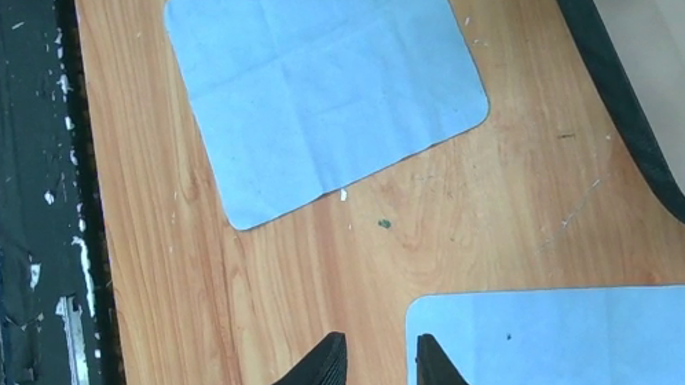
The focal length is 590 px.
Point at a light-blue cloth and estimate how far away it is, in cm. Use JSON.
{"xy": [329, 73], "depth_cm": 28.4}
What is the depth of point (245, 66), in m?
0.296
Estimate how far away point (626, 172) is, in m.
0.245
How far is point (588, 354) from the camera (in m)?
0.246
